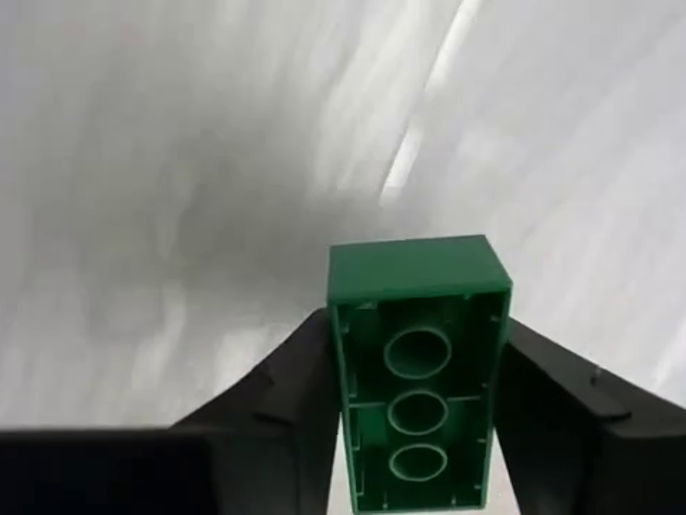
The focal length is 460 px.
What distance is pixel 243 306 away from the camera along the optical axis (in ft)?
0.415

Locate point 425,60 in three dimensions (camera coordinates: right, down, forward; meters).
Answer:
(0.022, -0.052, 0.121)

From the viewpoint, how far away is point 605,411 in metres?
0.061

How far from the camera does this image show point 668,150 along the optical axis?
0.141m

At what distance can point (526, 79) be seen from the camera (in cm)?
12.7

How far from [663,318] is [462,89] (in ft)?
0.353

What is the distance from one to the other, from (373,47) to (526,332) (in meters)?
0.079

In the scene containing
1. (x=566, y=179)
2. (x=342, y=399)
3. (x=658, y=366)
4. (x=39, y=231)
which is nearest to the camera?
(x=342, y=399)

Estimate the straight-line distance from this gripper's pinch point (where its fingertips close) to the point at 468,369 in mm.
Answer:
19

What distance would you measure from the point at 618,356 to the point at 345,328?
11.9cm

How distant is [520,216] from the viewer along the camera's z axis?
136 mm

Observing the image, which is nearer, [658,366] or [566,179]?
[566,179]

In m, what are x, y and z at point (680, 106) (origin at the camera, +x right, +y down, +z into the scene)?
(0.105, -0.047, 0.139)

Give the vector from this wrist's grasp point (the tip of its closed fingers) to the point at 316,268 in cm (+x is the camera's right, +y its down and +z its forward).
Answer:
(-2.2, -1.6, 1.9)

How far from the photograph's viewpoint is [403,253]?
0.094 meters

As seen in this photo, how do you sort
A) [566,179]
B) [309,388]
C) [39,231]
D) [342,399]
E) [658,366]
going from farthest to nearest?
[658,366], [566,179], [39,231], [342,399], [309,388]

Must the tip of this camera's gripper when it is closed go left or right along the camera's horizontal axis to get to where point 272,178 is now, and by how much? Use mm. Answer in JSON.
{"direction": "left", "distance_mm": 33}

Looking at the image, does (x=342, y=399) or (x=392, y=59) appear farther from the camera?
(x=392, y=59)

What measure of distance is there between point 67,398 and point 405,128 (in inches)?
4.48

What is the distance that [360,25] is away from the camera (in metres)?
0.116

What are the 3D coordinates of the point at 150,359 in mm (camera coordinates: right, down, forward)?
(-51, 27, 125)

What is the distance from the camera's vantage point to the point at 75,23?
0.105 metres

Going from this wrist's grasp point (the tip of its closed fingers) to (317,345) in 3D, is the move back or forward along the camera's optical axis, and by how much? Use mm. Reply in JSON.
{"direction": "back", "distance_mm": 23}

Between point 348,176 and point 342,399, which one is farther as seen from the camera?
point 348,176

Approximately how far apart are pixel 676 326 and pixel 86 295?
18.6cm

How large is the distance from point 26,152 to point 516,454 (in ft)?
0.401

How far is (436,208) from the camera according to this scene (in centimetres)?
13.0
